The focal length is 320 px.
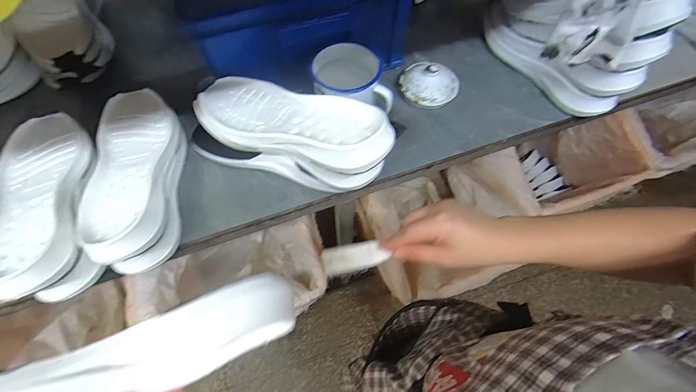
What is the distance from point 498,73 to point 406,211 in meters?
0.655

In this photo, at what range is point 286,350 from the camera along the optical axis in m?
1.236

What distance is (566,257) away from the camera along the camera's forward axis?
32.0 centimetres

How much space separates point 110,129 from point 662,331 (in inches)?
25.48

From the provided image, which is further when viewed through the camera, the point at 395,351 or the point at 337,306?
the point at 337,306

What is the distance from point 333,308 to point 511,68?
1.071 m

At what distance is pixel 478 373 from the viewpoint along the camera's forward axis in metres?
0.251

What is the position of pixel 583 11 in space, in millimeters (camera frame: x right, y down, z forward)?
(197, -155, 265)

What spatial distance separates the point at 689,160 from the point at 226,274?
1649 mm

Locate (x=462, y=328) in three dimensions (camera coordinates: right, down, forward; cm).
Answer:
(14.7, 17.0, 40.9)

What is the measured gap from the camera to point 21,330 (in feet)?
3.124

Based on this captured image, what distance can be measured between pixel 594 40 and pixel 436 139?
10.36 inches

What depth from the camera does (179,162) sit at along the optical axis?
48.7 cm

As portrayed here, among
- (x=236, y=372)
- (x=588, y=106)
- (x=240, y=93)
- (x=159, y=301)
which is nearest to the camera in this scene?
(x=240, y=93)

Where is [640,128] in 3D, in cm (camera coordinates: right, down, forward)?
(95.8, -22.0, 104.0)

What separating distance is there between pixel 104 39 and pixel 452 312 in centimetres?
75.2

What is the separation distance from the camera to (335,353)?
1251mm

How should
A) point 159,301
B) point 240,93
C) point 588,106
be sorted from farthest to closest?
point 159,301, point 588,106, point 240,93

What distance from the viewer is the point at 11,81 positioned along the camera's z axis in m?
0.537

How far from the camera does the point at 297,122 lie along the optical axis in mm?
412

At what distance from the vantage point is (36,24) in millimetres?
555

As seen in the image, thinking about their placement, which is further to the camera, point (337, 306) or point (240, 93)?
point (337, 306)
